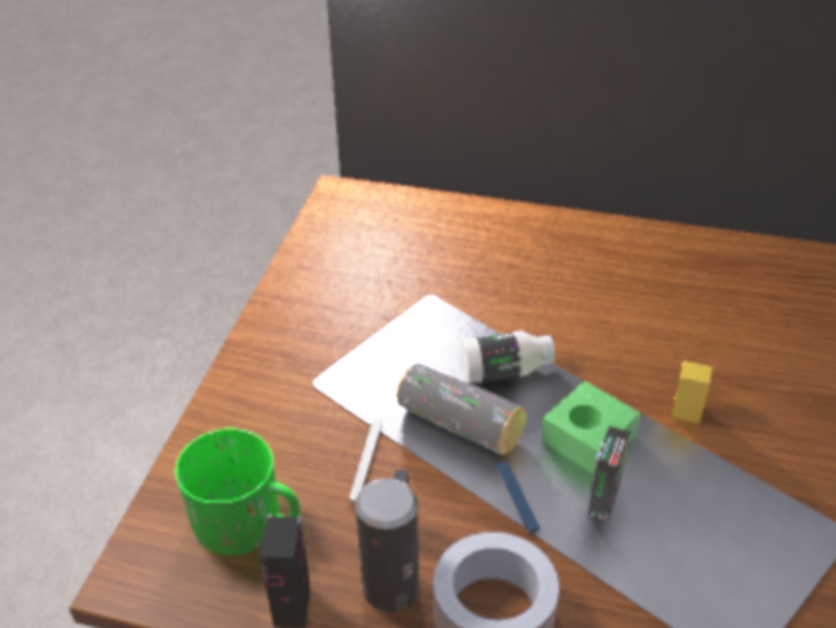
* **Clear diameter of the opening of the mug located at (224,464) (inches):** 3.5 in
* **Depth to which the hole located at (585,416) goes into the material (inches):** 0.8 in
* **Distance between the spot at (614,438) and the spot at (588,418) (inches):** 4.4 in
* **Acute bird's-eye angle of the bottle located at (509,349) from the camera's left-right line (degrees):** 11°
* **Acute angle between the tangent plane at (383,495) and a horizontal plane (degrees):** 0°
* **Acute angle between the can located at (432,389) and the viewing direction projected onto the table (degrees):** 57°
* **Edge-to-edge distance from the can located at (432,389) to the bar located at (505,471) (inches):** 0.4 in
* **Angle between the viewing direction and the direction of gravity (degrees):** 49°
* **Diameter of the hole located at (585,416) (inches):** 1.4 in
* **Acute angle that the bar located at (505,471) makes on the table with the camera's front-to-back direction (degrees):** 17°
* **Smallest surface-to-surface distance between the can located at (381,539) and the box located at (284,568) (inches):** 1.9 in
